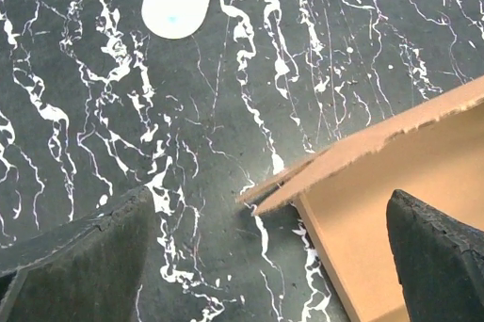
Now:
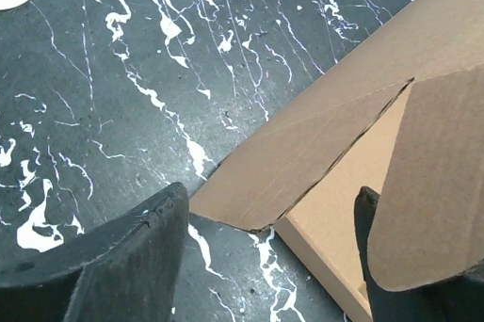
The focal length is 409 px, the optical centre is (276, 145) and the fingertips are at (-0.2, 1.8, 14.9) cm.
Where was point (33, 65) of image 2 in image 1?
[182, 78]
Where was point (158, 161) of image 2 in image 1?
[248, 163]
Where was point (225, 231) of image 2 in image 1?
[284, 230]
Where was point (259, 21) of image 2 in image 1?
[353, 72]
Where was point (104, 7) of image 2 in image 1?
[239, 45]
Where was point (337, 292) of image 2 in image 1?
[353, 318]
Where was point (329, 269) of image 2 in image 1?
[347, 294]
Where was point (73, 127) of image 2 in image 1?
[196, 125]
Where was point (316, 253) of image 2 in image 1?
[338, 277]
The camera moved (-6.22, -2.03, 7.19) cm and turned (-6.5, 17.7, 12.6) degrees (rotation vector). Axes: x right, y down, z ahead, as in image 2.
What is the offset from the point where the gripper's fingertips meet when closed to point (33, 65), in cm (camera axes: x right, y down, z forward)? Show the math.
Match in image 1: (182, 78)
Lens distortion: small, but the shift is too small to rely on once the turn is undone
Depth ~ 30.2 cm
Right of the camera ~ -18.2 cm
Down from the camera ~ -6.0 cm
Offset = (right, down, depth) - fingertips = (-18.2, -6.0, 30.2) - (-0.2, 1.8, 14.9) = (-18.0, -7.8, 15.3) cm
Between the fingers? no
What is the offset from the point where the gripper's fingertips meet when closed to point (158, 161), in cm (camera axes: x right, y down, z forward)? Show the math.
Match in image 1: (248, 163)
Lens distortion: small
Corrected for the turn = (248, 163) rotated by (6.5, -17.7, -12.6) degrees = (115, 137)
Disparity in x = 115 - 158 = -43 px
Pixels from centre = 115 - 276 = -161 px
Depth = (focal length * move right - pixels from centre * move ahead) / disparity = (409 * (-6.22) - (-161) * 7.19) / (-43) = (-2543.98 - (-1157.59)) / (-43) = -1386.39 / (-43) = 32.2 cm
Right of the camera = (x - centre x) * depth / focal length = (158 - 276) * 32.2 / 409 = -9.3 cm
Down from the camera = (y - centre y) * depth / focal length = (161 - 145) * 32.2 / 409 = 1.3 cm
Offset = (right, down, depth) - fingertips = (-9.3, 1.3, 32.2) - (-0.2, 1.8, 14.9) = (-9.1, -0.5, 17.3) cm
Between the fingers? no
